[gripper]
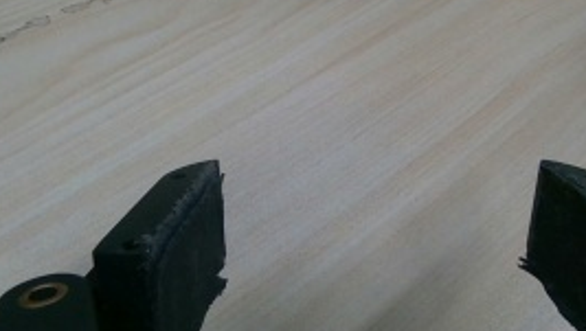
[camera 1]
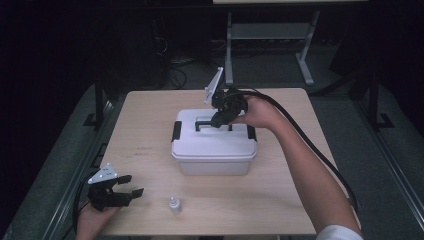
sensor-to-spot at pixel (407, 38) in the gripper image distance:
18.1 cm
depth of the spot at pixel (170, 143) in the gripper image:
15.2 cm
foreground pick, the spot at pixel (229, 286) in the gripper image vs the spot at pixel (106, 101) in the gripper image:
the spot at pixel (229, 286) in the gripper image
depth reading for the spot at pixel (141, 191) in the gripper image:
14.3 cm
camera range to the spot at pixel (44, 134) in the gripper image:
15.1 cm
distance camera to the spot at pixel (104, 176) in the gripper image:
14.5 cm
